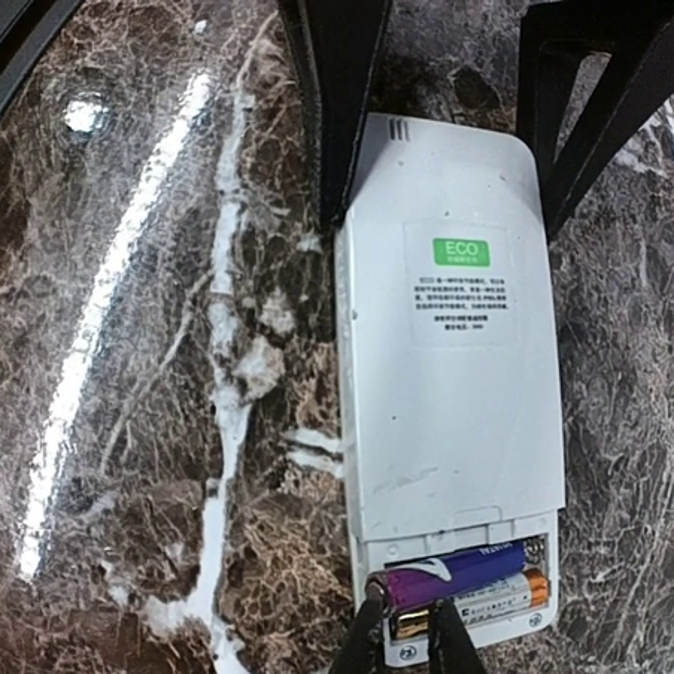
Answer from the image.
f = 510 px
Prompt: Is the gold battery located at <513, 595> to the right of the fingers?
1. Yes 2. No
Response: 1. Yes

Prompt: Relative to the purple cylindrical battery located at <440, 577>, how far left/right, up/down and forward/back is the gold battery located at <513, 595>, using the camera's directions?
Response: 0.8 inches to the right / 0.5 inches down / 0.5 inches forward.

